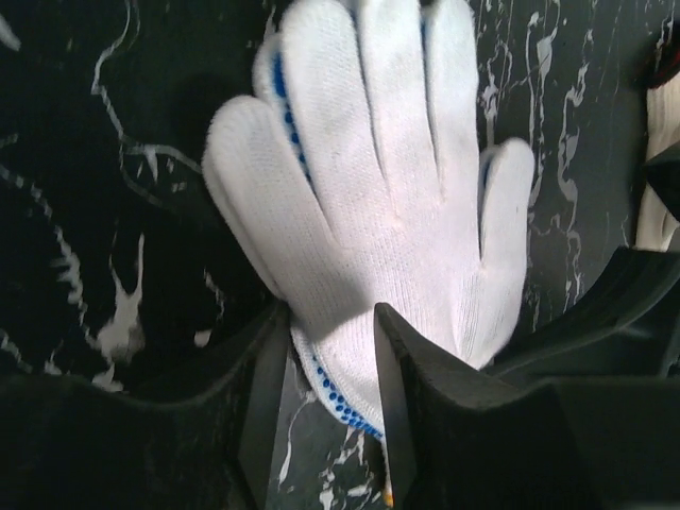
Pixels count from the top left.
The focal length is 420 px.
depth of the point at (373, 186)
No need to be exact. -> Approx. 15 cm.
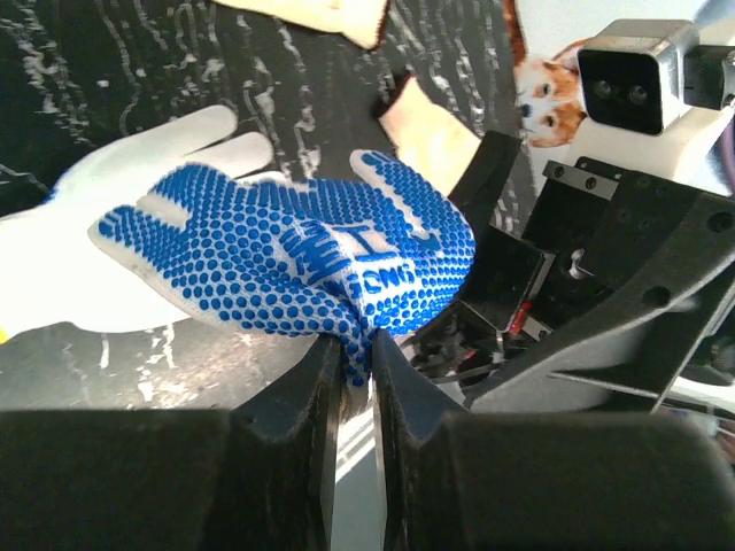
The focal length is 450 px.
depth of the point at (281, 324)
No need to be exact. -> Approx. 13 cm.
